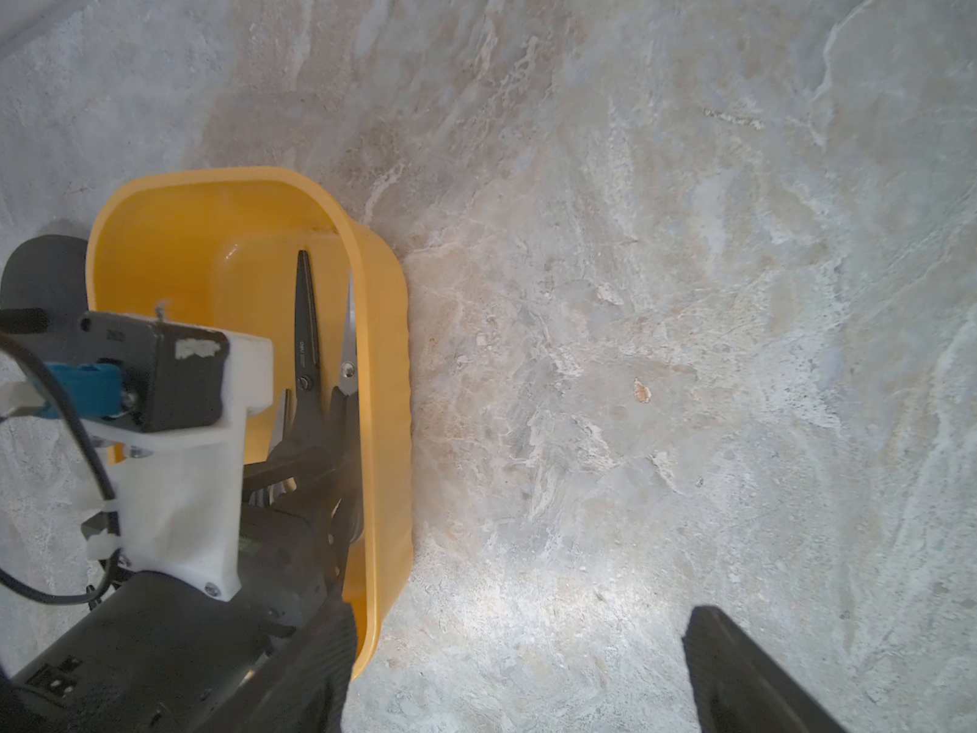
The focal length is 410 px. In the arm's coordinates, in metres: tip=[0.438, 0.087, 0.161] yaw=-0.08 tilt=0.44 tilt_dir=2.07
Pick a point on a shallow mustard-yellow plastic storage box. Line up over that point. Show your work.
Shallow mustard-yellow plastic storage box: pixel (196, 240)
Spot straight below the gripper: (584, 456)
Offset right in the image ~ -0.235 m
Offset up in the image ~ 0.117 m
Image right, in the arm's axes = (cos(yaw), sin(yaw)) = (cos(-0.08), sin(-0.08)) = (0.997, -0.080)
Image up, in the arm's axes = (-sin(yaw), cos(yaw)) = (0.080, 0.997)
Move = offset right * image right + offset up * image up = -0.235 * (0.997, -0.080) + 0.117 * (0.080, 0.997) = (-0.225, 0.135) m
Goal = tip + move = (0.438, 0.087) + (-0.225, 0.135) = (0.213, 0.222) m
Length of the move = sqrt((-0.225)**2 + 0.135**2) = 0.262 m
Lined up to begin with (within 0.02 m)? 0.262 >= 0.02, so no
